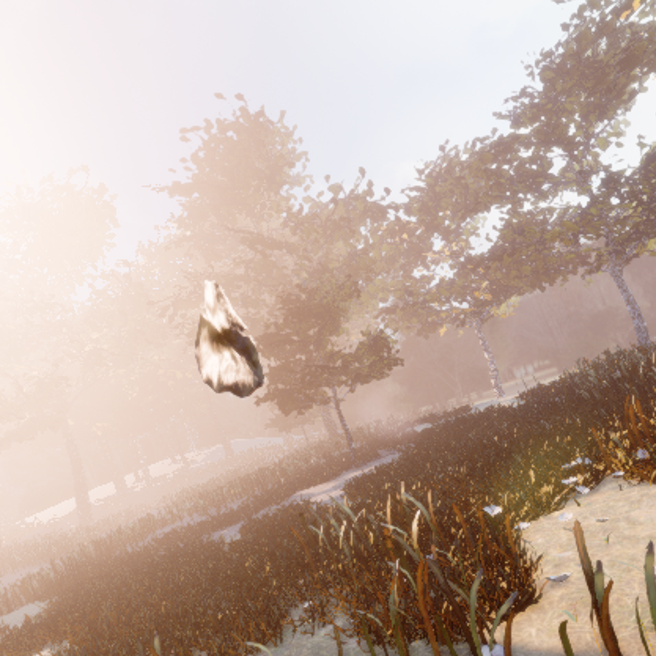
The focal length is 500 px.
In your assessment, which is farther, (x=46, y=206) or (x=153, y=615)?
(x=46, y=206)

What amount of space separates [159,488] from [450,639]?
63.6 metres

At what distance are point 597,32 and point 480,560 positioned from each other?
29.6 m

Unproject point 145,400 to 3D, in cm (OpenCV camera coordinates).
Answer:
(-2868, 1136, 7524)

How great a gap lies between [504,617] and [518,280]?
31.9 meters

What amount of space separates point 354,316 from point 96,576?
104 feet

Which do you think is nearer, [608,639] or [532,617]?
[608,639]

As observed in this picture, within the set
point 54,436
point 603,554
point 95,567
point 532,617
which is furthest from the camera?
point 54,436

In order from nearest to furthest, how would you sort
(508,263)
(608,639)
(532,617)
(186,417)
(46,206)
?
(608,639) → (532,617) → (508,263) → (46,206) → (186,417)

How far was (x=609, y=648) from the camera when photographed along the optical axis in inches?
149

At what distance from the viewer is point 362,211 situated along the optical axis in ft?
131

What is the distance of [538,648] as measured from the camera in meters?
4.84

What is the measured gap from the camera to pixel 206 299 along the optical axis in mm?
1097

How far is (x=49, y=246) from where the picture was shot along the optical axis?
4907 cm

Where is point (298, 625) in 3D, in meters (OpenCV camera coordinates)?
(-0.47, 4.41, 7.18)

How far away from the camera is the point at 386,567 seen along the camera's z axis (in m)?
7.76

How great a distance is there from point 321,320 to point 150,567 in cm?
1297

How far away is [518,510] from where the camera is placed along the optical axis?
815 centimetres

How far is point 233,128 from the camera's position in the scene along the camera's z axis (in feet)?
125

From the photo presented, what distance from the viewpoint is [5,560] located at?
33.9 metres

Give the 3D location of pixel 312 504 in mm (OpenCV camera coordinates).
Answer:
(-614, 6011, 16755)

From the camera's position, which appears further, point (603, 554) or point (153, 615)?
point (153, 615)

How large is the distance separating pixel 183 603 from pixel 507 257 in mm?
29393
